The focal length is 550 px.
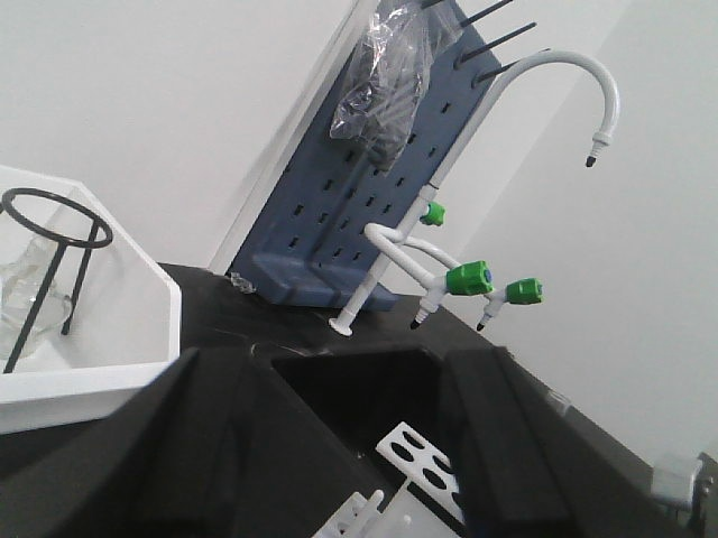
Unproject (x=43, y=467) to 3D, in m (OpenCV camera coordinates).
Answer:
(-0.039, 0.029, 0.073)

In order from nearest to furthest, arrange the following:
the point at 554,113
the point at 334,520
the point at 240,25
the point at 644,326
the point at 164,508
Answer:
the point at 164,508 < the point at 334,520 < the point at 240,25 < the point at 644,326 < the point at 554,113

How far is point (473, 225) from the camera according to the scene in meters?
1.507

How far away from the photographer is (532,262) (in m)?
1.446

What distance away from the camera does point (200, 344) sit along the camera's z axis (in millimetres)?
635

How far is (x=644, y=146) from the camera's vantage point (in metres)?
1.328

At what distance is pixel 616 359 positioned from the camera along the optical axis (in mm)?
1326

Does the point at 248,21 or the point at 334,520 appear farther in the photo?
the point at 248,21

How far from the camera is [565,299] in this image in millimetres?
1397

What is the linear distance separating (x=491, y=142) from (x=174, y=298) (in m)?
1.022

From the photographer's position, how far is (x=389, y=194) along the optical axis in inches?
40.94

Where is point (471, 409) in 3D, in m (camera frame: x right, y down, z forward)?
(0.022, 0.028, 0.094)

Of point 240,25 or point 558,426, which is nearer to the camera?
point 558,426

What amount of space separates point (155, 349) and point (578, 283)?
47.05 inches

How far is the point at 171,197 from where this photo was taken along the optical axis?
28.45 inches

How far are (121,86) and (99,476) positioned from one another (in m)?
0.596

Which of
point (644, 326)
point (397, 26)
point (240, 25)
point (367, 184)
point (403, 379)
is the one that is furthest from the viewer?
point (644, 326)

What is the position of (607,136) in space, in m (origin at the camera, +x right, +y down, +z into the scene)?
(0.350, -0.147, 0.731)

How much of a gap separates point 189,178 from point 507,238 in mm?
999

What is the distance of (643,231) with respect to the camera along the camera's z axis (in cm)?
131.5

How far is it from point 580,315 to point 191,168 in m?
1.062

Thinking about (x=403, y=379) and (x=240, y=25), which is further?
(x=403, y=379)

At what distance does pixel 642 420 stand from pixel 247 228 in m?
1.049
